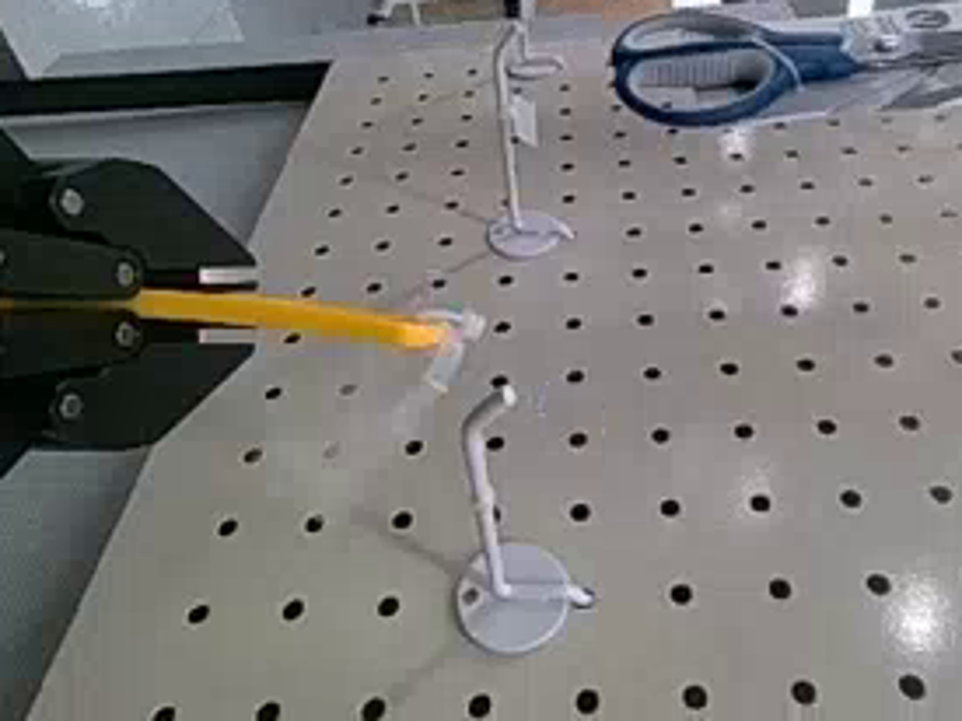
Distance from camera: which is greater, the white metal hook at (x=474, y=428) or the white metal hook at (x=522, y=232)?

The white metal hook at (x=522, y=232).

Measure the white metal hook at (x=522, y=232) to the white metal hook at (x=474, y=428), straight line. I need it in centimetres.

~20.2 centimetres.

